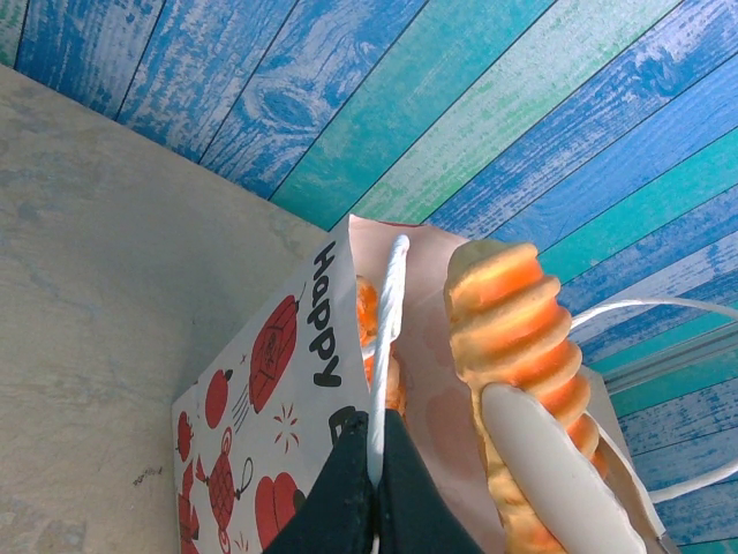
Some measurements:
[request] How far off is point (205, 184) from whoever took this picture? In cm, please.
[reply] 51.1
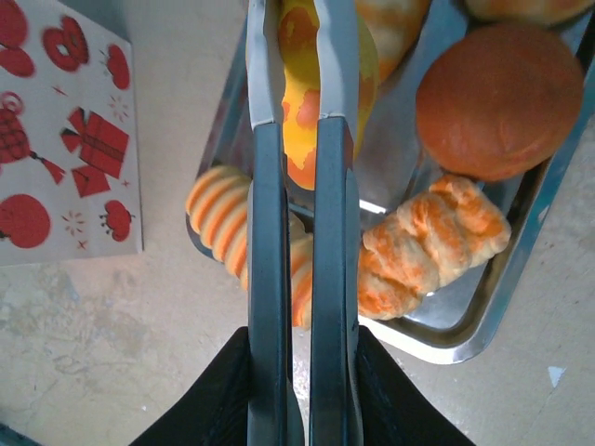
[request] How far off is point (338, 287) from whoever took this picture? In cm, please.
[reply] 7.7
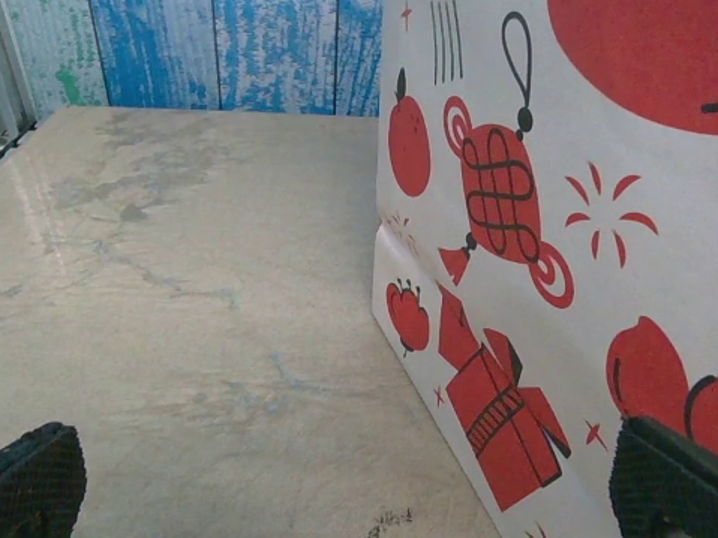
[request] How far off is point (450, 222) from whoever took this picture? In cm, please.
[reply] 18.3
